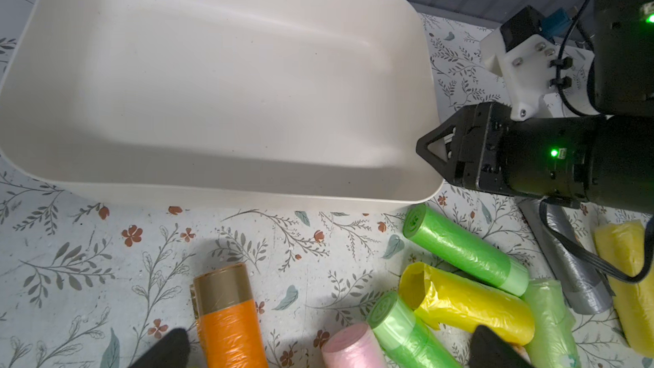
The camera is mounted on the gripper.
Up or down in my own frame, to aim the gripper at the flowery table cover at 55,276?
down
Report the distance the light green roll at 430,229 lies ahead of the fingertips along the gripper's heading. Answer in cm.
19cm
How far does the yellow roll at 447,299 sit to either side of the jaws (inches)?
right: 5in
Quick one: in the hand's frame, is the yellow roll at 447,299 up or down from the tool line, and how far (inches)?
down: 5in
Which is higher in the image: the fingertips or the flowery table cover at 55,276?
the flowery table cover at 55,276
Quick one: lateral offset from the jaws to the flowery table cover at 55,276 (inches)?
left: 9in
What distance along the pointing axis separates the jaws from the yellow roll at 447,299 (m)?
0.13m
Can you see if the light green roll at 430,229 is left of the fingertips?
no
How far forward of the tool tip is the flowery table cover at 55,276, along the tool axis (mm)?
109mm
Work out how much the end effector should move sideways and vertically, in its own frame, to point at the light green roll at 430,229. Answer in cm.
right: 11cm, down: 9cm
